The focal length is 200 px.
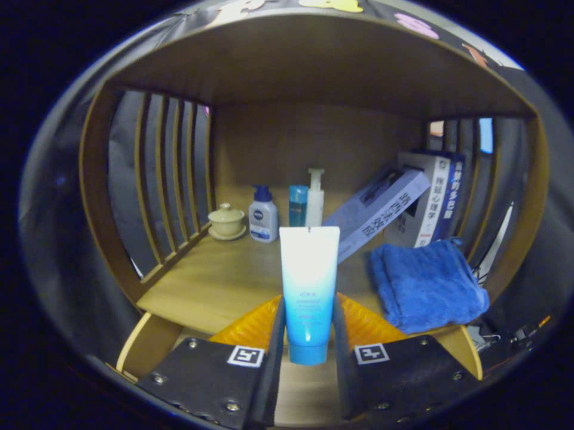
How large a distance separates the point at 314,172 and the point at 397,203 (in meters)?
0.18

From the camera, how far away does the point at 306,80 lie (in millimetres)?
259

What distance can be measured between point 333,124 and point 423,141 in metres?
0.23

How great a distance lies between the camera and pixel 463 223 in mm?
236

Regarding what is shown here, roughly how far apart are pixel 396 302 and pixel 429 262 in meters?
0.10

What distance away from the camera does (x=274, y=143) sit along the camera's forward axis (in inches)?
17.03

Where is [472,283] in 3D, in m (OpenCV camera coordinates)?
(0.266, 0.113, 0.170)

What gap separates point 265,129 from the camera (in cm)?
42.1

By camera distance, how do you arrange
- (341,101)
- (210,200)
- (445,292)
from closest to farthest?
(445,292) → (341,101) → (210,200)

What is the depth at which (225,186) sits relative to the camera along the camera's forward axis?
486 mm

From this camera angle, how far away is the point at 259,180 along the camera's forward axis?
18.54 inches

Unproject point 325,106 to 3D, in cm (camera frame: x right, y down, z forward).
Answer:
(8.0, -29.0, 38.2)

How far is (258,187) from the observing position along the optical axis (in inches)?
15.92

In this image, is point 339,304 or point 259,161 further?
point 259,161

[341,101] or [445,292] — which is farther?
[341,101]

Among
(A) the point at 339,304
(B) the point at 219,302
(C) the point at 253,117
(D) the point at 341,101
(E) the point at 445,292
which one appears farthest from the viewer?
(C) the point at 253,117

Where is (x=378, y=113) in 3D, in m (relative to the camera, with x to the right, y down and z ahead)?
(0.207, -0.283, 0.368)

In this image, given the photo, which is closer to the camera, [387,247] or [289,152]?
[387,247]

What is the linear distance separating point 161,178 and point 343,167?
1.263 feet

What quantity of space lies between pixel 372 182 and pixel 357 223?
0.15 meters

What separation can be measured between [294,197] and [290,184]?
8.5 centimetres

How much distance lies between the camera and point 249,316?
0.10 m

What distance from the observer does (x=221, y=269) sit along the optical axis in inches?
12.85
